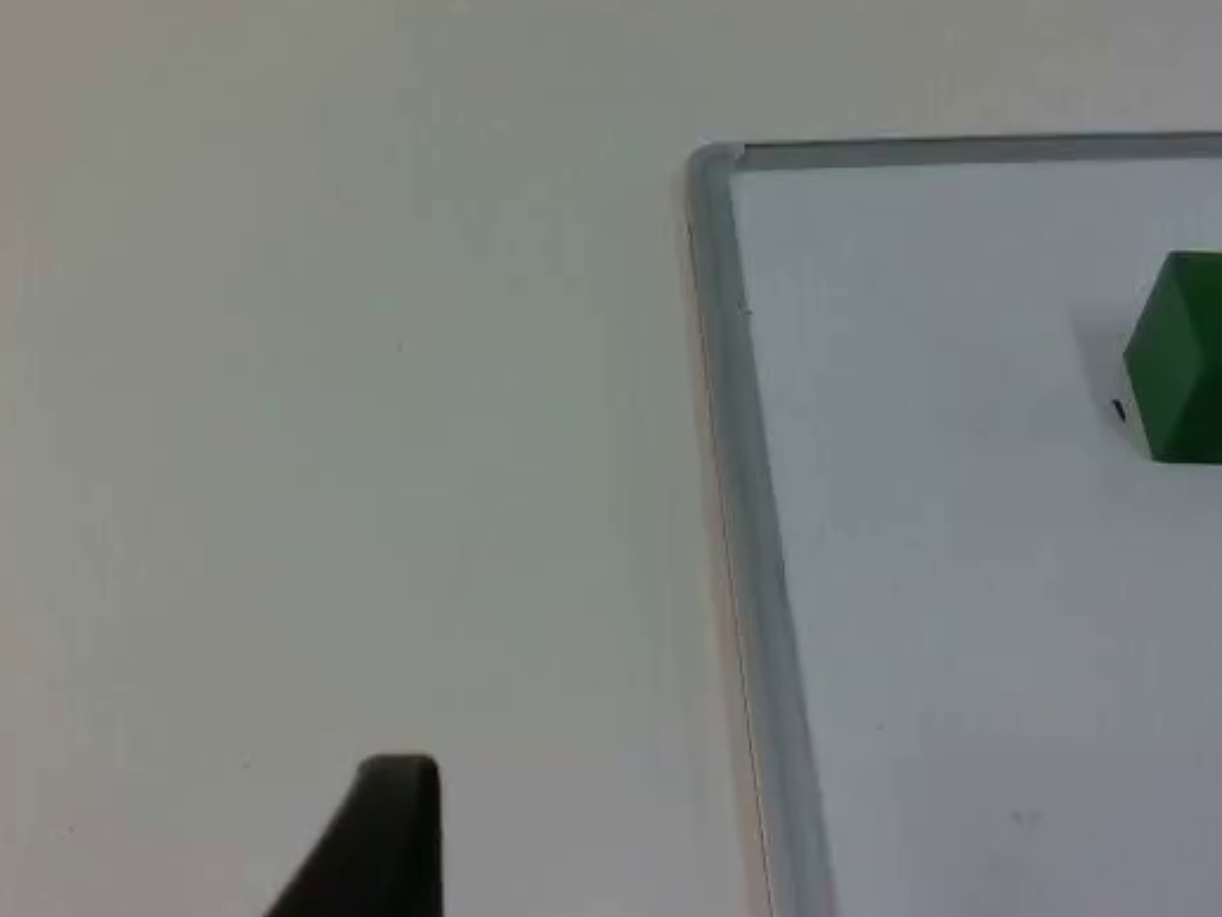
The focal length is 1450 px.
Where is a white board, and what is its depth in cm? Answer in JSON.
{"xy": [1003, 599], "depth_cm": 44.8}
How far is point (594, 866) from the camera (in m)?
0.396
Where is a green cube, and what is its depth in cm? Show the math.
Pixel: (1175, 350)
Edge pixels: (1175, 254), (1175, 462)
Size in pixels = 462 - 254 = 208 px
Real size ≈ 6.7 cm
Distance from the camera = focal length · real size / size in pixels = 1450 · 6.7 / 208 = 46.7 cm
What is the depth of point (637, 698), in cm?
43.1
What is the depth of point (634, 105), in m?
0.624
